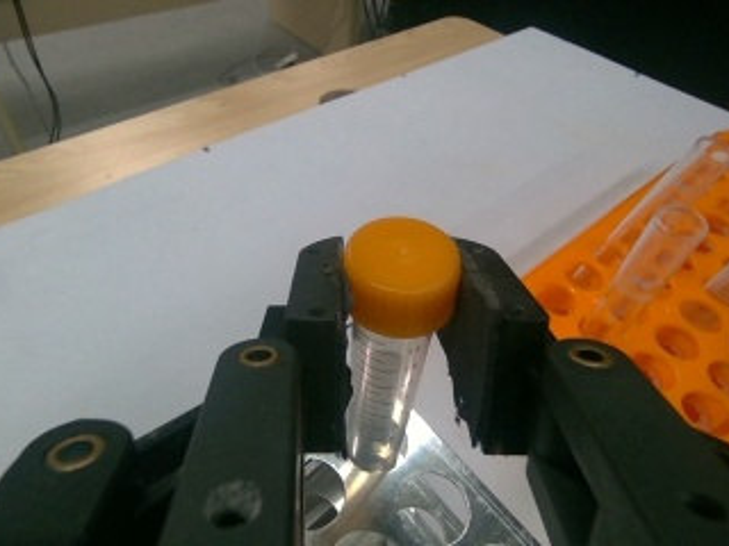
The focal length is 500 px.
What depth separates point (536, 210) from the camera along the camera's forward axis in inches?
13.18

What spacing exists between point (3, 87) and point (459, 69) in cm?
145.8

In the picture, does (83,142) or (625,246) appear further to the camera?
(83,142)

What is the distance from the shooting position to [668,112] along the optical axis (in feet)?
1.425

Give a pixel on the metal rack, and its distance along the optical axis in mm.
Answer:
(408, 506), 130 mm

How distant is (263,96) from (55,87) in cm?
151.3

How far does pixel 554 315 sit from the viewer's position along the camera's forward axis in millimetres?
210

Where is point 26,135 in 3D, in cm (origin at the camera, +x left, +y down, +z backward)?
(102.2, -41.6, -143.9)

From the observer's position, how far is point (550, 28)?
1.177 meters

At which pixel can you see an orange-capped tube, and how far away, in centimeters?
(392, 331), 9.3 centimeters

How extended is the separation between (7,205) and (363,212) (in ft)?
0.790

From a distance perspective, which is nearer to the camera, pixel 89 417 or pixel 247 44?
pixel 89 417

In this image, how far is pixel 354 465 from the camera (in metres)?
0.129

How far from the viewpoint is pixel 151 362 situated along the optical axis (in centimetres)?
23.3

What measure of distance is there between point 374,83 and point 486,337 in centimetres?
44.1

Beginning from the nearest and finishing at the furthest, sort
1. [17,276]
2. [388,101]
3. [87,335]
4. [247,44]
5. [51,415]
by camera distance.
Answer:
[51,415]
[87,335]
[17,276]
[388,101]
[247,44]

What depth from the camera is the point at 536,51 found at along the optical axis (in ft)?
1.652

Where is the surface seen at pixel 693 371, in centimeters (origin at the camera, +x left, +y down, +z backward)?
(-12.9, 3.9, -19.8)

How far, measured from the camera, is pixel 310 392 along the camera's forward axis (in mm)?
79
